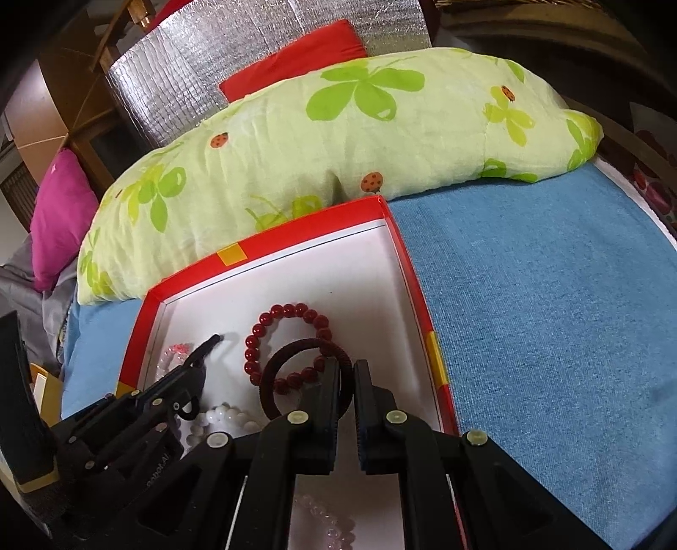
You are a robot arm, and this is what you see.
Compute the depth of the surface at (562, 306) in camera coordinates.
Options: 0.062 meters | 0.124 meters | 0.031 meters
0.124 meters

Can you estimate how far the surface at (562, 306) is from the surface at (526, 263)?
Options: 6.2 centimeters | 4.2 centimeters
4.2 centimeters

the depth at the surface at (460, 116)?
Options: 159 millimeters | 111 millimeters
159 millimeters

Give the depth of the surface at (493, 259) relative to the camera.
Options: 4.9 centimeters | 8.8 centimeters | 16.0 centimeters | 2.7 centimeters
16.0 centimeters

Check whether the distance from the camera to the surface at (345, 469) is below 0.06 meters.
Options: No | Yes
No

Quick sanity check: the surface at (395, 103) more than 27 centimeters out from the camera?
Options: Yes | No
No

